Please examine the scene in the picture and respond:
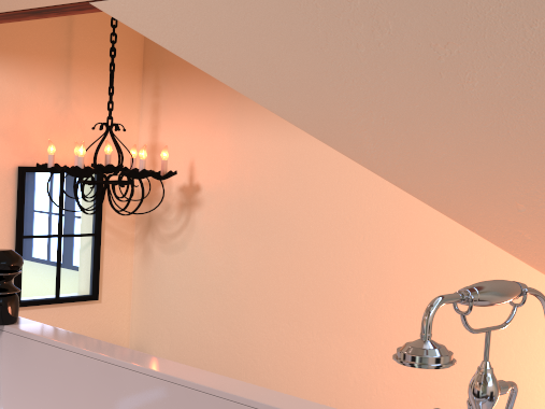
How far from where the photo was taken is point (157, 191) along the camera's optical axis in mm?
4599

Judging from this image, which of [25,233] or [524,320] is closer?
[524,320]

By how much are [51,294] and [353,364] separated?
1.51m

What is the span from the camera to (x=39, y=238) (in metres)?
4.34

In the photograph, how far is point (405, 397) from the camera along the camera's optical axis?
358 cm

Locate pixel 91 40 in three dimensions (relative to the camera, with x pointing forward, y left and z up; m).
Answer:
(4.47, 0.84, 0.76)

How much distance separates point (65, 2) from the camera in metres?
2.74

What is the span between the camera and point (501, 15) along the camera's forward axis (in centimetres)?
185

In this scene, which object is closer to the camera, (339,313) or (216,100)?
(339,313)

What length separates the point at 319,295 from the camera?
387 centimetres

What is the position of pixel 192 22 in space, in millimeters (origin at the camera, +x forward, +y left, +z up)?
(2442, 203, 465)

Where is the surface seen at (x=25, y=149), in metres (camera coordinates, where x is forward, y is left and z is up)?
(4.26, 1.10, 0.25)

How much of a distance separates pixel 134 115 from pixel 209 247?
31.7 inches

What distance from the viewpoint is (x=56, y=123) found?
14.3 ft

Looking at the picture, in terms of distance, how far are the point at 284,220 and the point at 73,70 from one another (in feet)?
4.10

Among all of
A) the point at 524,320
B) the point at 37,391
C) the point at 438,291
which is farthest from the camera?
the point at 438,291

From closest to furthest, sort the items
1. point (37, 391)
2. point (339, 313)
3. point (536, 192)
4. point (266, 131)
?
point (536, 192)
point (37, 391)
point (339, 313)
point (266, 131)

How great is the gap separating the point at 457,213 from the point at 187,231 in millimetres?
2311

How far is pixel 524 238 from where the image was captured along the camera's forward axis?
87.0 inches

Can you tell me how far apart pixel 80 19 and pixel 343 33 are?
8.38ft

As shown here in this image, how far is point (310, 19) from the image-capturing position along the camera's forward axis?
7.14 feet

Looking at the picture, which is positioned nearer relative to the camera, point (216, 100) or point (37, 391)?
point (37, 391)

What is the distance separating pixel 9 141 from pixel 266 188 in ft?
3.79
